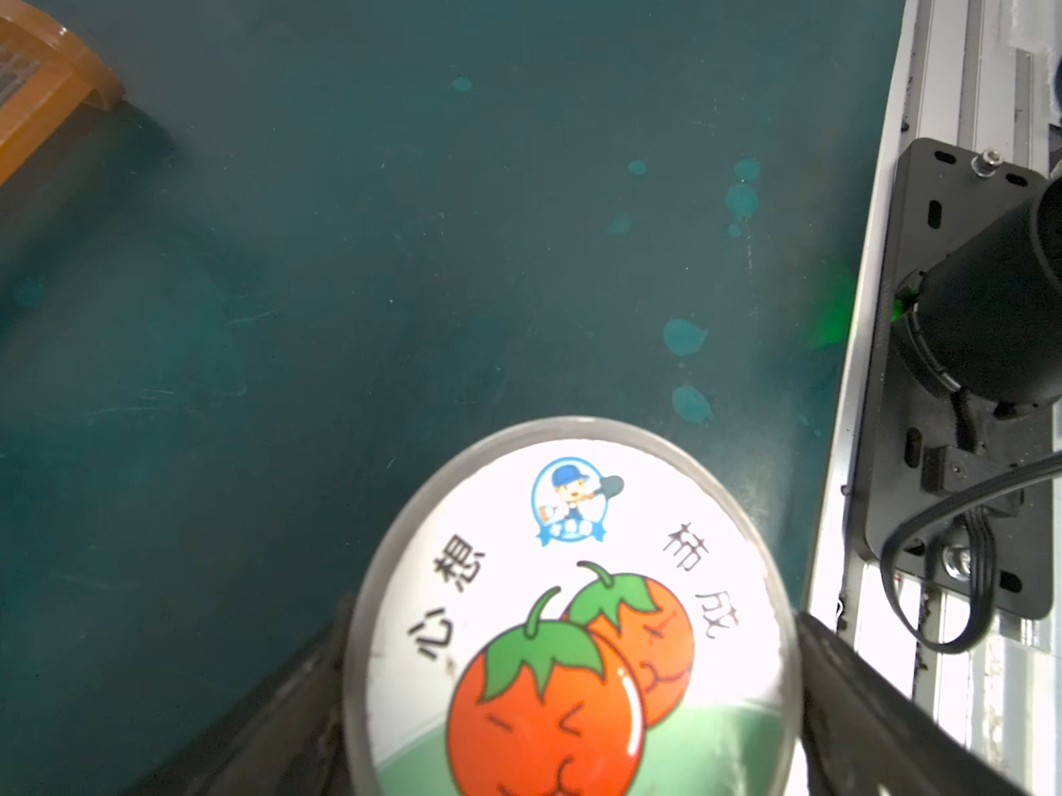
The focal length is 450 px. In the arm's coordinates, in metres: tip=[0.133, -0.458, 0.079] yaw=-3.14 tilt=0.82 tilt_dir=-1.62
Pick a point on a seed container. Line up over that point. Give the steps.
Seed container: pixel (570, 621)
Spot straight below the gripper: (579, 637)
Offset right in the picture: about -0.003 m
Offset up in the picture: about 0.004 m
Picture right, in the arm's axes = (cos(yaw), sin(yaw)) = (cos(-3.14), sin(-3.14)) = (-1.000, -0.002)
Picture up, in the arm's axes = (-sin(yaw), cos(yaw)) = (0.002, -1.000)
Move = offset right * picture right + offset up * picture up = -0.003 * (-1.000, -0.002) + 0.004 * (0.002, -1.000) = (0.003, -0.004) m
Target = tip + move = (0.133, -0.458) + (0.003, -0.004) = (0.136, -0.462) m
Distance to move = sqrt(0.003^2 + (-0.004)^2) = 0.005 m
Lined up before the move (within 0.02 m)? 0.005 < 0.02, so yes
